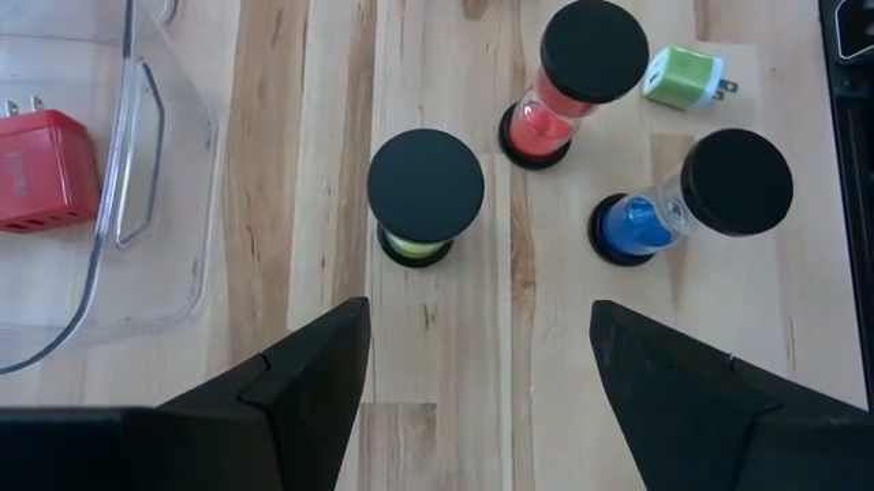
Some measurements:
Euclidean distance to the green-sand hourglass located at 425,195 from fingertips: 7.6 centimeters
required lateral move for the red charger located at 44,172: left
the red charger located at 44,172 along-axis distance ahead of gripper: 13.2 centimeters
